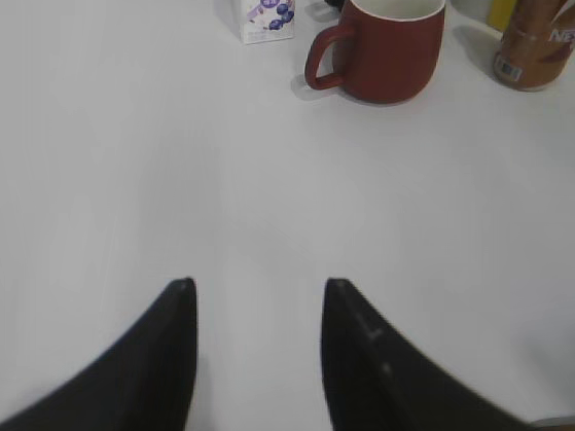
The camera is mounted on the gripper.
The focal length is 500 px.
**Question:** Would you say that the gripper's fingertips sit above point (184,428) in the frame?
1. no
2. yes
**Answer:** 2

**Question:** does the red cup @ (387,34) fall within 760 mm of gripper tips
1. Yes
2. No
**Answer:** 1

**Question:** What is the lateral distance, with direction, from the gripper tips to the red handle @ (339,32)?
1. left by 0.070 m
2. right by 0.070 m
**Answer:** 2

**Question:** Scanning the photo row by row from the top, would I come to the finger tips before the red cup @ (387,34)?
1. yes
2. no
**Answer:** 2

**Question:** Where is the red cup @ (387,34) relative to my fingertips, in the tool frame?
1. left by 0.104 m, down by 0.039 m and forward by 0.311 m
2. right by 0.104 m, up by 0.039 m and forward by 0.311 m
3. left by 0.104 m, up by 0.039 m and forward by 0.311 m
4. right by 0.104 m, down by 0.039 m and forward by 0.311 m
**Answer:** 2

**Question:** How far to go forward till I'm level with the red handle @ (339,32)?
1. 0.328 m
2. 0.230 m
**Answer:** 1

